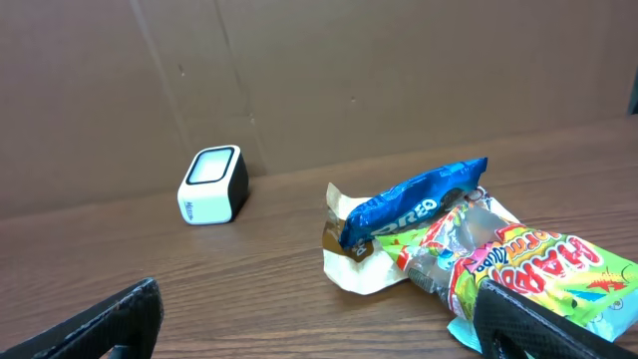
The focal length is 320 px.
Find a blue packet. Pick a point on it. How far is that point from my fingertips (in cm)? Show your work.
Where the fingertips would meet: at (315, 296), depth ≈ 9.5 cm
Blue packet: at (413, 200), depth ≈ 35.2 cm
Forward = object depth - fingertip depth = 35.2 - 9.5 = 25.7 cm
Right of the fingertips ≈ 10.6 cm
Down from the fingertips ≈ -1.0 cm
Straight-line distance = sqrt(forward^2 + right^2 + down^2) = sqrt(25.7^2 + 10.6^2 + (-1.0)^2) = 27.8 cm
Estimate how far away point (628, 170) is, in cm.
41.4
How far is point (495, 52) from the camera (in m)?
0.521
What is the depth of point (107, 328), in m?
0.071
